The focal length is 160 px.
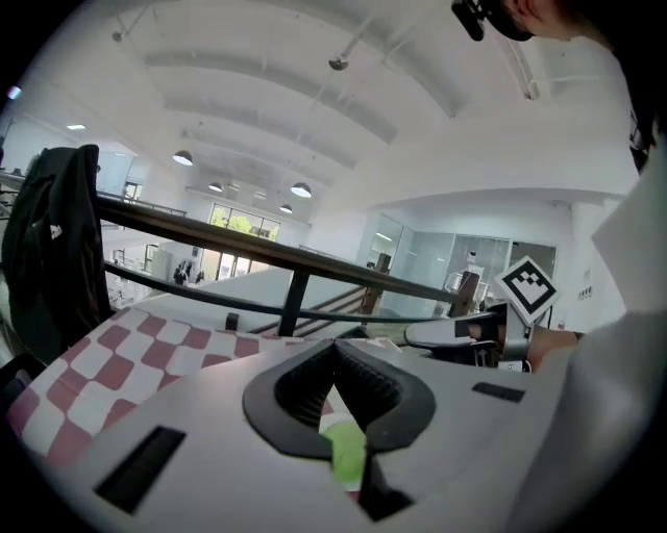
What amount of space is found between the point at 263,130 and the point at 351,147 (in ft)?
7.12

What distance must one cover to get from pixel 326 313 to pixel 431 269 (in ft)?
12.08

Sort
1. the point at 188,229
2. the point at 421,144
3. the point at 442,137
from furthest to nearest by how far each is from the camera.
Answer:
the point at 421,144
the point at 442,137
the point at 188,229

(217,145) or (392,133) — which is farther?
(217,145)

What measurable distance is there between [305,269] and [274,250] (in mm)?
123

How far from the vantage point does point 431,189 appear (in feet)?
5.79

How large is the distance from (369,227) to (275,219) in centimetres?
398.9

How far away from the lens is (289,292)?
0.54 m

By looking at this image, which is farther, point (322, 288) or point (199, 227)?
point (322, 288)

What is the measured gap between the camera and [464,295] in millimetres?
1213

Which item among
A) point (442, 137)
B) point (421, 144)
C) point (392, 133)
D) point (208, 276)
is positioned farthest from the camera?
point (208, 276)

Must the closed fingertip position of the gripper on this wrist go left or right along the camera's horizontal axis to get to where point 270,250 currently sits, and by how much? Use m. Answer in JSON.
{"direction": "left", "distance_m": 0.200}

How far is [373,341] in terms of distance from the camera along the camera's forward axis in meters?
0.61

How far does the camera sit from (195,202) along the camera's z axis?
4651 millimetres

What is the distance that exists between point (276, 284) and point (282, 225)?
14.739 ft

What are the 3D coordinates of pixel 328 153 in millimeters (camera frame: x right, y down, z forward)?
(-98, -2820, 3509)

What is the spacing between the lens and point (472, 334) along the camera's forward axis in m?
0.12

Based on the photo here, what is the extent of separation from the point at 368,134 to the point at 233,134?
137.76 inches

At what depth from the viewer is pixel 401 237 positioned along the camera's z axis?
153.53 inches

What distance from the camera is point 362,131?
2.57 m

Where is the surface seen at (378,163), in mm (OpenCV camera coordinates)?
(966, -2112, 2903)

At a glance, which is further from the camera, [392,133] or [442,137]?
[392,133]

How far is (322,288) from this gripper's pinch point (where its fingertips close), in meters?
2.08

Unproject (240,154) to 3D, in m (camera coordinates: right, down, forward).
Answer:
(-2.867, -3.422, 3.886)

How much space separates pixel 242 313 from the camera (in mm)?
1824

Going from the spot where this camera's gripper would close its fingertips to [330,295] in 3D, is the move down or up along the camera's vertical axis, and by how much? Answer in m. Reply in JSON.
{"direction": "down", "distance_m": 0.386}

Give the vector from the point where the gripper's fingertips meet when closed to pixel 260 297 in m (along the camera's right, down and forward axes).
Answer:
(-0.922, 0.361, 1.748)
